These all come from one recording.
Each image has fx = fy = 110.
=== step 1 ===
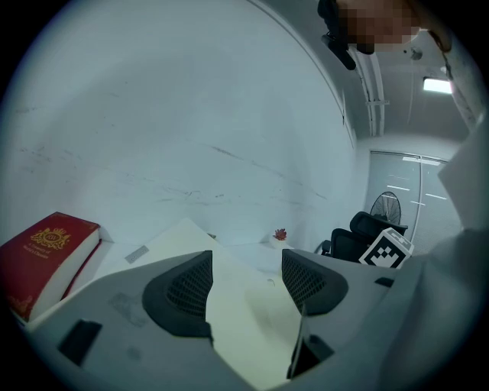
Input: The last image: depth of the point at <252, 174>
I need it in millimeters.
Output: 394 mm
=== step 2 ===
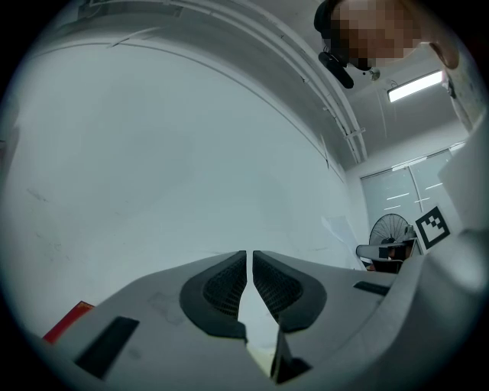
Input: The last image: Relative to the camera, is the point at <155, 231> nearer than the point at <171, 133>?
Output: yes
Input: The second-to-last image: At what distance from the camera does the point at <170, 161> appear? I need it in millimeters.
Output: 248 mm
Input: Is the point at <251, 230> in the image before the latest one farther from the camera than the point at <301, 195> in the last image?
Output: no
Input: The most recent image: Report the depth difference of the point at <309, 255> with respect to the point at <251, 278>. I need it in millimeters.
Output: 259 mm
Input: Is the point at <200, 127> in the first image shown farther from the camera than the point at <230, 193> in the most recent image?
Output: no
